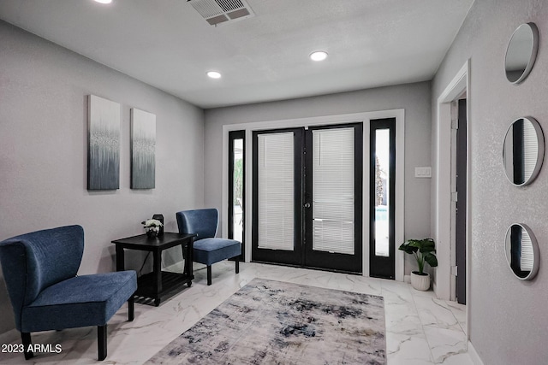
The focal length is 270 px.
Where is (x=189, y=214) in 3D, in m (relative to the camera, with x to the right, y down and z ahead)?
(-1.14, 0.44, 3.69)

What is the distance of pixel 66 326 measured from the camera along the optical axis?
1844mm

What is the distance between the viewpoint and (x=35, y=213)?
7.54 feet

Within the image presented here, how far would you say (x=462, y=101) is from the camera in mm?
2803

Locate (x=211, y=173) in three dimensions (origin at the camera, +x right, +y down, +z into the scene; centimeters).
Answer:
(-104, -16, 456)

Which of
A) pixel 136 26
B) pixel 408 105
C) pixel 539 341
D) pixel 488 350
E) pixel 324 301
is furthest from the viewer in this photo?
pixel 408 105

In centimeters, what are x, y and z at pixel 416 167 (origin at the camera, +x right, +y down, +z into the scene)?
(177, -18, 339)

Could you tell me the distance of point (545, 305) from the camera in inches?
43.7

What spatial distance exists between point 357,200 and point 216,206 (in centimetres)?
225

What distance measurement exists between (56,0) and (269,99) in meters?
2.63

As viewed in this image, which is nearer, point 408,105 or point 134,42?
point 134,42

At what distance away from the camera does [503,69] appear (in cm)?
146

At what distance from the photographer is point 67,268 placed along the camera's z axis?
2240 millimetres

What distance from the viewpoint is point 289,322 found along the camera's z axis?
8.04ft

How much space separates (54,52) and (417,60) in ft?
11.3

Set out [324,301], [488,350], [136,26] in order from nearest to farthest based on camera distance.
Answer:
1. [488,350]
2. [136,26]
3. [324,301]

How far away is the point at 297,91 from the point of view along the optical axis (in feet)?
12.2

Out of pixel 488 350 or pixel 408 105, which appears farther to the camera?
pixel 408 105

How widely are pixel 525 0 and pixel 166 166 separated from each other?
12.2 feet

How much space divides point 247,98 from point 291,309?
291 centimetres

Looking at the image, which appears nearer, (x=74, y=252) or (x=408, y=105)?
(x=74, y=252)

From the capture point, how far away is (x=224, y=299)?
2.93 meters

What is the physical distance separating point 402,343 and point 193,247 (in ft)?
7.95
